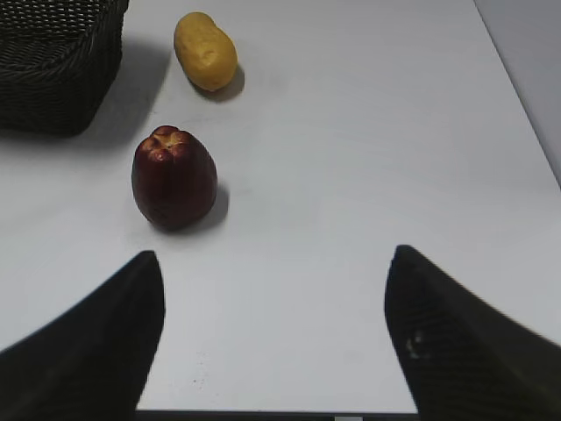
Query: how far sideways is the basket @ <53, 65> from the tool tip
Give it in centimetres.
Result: Left by 17.5cm.
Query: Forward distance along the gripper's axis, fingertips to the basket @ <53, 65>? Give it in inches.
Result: Approximately 10.5in.
